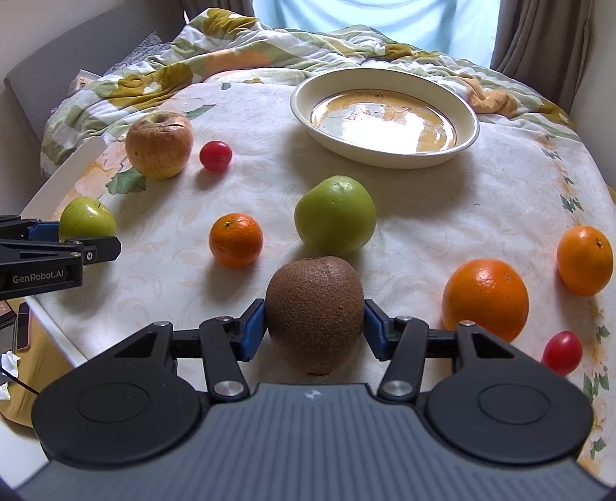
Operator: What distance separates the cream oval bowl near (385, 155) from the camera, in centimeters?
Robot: roughly 20.6 cm
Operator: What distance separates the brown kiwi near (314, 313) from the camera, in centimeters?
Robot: roughly 11.1 cm
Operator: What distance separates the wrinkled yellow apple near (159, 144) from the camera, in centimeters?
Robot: roughly 21.2 cm
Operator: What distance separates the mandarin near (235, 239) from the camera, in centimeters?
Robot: roughly 17.2 cm
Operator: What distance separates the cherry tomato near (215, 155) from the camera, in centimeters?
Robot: roughly 23.8 cm
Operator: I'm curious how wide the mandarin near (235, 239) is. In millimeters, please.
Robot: roughly 35 mm
